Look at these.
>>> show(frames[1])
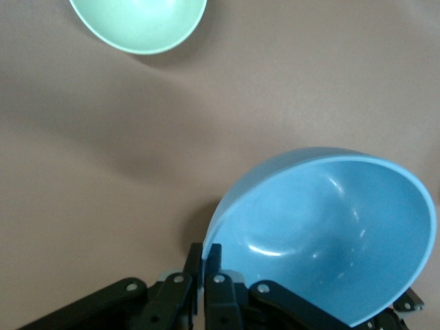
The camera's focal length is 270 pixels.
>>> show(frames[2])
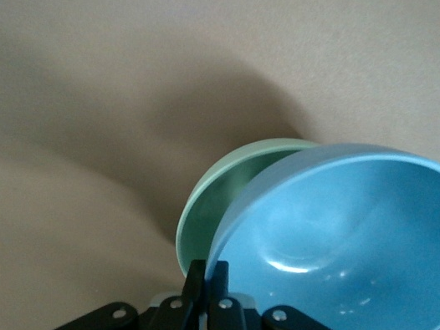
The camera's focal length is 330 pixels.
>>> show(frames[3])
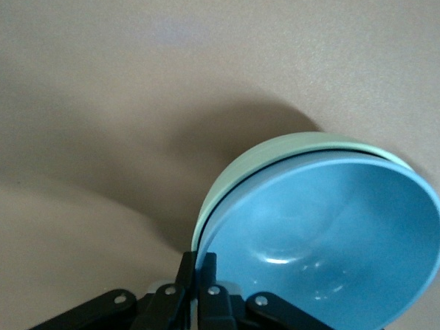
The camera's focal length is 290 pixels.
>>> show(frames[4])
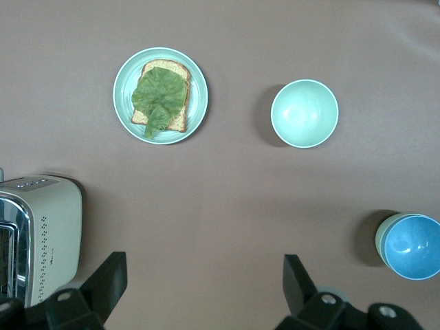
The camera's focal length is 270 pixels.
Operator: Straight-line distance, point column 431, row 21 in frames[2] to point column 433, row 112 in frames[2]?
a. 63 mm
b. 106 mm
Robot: a.
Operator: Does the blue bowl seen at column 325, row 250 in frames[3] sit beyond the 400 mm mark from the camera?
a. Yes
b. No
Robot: b.
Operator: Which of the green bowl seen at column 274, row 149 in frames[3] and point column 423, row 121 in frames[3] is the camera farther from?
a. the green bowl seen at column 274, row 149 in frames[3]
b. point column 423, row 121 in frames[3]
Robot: b.
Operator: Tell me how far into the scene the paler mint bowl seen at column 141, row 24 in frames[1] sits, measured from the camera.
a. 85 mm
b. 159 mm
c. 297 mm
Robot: c.
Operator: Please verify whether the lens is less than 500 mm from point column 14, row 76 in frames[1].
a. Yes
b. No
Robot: a.
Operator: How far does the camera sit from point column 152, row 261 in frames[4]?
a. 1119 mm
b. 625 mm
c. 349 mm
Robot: b.
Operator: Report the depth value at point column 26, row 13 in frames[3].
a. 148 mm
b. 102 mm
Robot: a.
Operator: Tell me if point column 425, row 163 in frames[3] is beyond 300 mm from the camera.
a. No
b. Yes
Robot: a.
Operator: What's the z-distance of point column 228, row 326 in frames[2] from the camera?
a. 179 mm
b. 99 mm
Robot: b.
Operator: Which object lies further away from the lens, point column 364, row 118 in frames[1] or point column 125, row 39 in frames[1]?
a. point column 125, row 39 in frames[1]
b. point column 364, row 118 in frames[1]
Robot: b.
